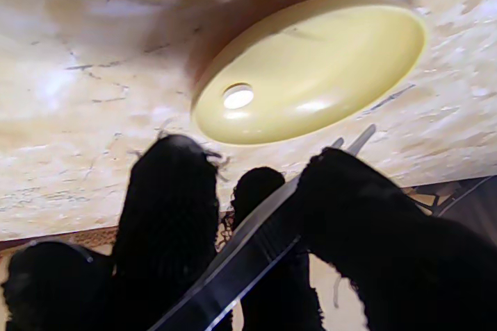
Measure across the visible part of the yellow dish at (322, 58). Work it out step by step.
Actual span ~ 9.5 cm
Opposite edges: (192, 114), (420, 19)
Span in the image = sqrt((420 - 192)**2 + (114 - 19)**2) = 247 px
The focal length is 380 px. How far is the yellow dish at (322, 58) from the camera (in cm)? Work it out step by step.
Depth = focal length * actual span / span in the image = 380 * 9.5 / 247 = 14.6 cm
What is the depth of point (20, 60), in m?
0.136
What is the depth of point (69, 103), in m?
0.169
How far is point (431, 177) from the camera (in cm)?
55.5
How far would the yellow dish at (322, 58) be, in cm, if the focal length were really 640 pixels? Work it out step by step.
Depth = focal length * actual span / span in the image = 640 * 9.5 / 247 = 24.6 cm
